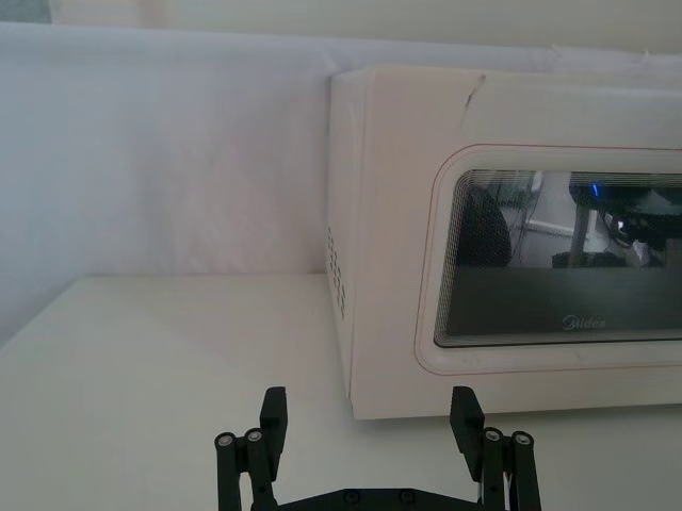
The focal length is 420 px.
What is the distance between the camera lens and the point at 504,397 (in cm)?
31.3

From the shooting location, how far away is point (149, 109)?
1.584ft

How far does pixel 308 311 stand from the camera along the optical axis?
1.621ft

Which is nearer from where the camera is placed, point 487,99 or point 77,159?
point 487,99

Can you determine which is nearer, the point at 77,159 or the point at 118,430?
the point at 118,430

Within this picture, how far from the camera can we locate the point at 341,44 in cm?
48.2

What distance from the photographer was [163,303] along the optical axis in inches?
19.24

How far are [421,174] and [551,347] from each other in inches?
6.71

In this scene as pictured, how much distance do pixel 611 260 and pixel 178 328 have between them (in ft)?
1.316

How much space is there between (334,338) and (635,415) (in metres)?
0.278

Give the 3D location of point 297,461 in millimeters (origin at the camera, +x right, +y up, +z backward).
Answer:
(-34, -151, -308)

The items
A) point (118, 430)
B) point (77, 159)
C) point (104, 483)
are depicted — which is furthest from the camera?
point (77, 159)

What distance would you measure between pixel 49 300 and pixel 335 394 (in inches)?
16.57

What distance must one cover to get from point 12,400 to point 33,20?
1.524 feet

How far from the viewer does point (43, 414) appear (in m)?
0.329

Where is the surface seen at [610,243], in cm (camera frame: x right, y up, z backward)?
(18.2, 0.9, -28.7)

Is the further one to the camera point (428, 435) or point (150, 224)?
point (150, 224)

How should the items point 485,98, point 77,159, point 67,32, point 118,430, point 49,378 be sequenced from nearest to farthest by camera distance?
point 485,98 → point 118,430 → point 49,378 → point 67,32 → point 77,159

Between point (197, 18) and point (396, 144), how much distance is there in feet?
1.455

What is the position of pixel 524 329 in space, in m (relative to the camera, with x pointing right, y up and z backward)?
(0.129, -0.053, -0.303)

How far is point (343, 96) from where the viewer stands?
0.388 metres

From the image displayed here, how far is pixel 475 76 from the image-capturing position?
22.5 cm

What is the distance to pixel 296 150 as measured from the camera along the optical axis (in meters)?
0.516
